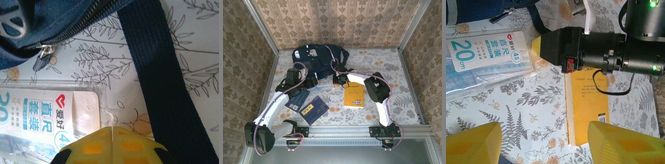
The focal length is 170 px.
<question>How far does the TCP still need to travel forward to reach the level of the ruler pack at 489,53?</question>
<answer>17.0 centimeters along the approach axis.</answer>
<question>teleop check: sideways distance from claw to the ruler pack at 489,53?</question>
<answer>8.3 centimeters left to line up with the ruler pack at 489,53.</answer>
